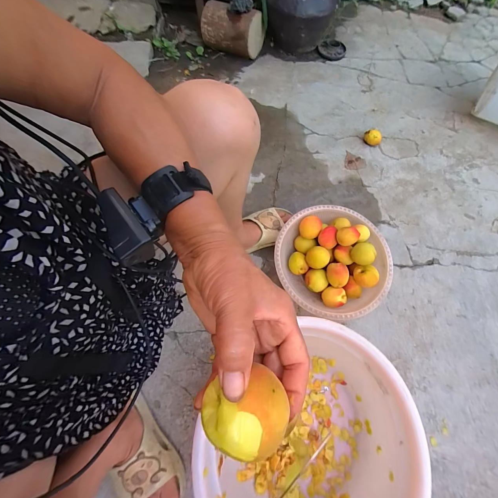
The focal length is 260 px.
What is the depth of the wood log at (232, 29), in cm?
97.9
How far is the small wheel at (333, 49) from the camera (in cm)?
112.9
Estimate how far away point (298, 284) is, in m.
0.587
